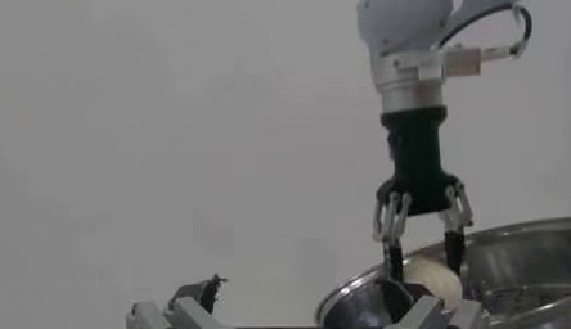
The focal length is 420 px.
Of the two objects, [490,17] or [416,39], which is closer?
[416,39]

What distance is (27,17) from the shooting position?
0.626 metres

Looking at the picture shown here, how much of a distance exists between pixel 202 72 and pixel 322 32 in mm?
218

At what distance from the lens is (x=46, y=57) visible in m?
0.629

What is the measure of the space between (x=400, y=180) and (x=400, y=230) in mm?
50

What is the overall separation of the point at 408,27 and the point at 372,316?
31.9 centimetres

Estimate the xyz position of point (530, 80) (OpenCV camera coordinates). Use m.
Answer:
(0.478, -0.163, 0.839)

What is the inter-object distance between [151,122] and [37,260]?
0.862 feet

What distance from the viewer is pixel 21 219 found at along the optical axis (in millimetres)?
605

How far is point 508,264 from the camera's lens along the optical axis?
48.2cm

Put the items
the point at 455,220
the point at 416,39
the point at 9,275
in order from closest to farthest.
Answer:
1. the point at 416,39
2. the point at 455,220
3. the point at 9,275

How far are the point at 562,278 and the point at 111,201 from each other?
59.3 centimetres

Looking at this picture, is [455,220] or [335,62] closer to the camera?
[455,220]

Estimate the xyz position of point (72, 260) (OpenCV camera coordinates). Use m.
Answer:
(-0.317, 0.143, 0.615)

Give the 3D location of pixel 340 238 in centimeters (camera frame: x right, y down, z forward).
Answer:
(9.1, 12.4, 70.3)

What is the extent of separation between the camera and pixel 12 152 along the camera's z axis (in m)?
0.608

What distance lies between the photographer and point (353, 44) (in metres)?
0.749

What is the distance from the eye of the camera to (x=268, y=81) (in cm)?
70.5

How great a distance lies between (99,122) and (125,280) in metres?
0.243

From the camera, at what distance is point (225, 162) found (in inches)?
26.56

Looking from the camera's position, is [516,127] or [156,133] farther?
[516,127]

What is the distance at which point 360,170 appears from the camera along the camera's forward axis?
2.380 feet

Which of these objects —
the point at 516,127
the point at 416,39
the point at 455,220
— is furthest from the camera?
the point at 516,127
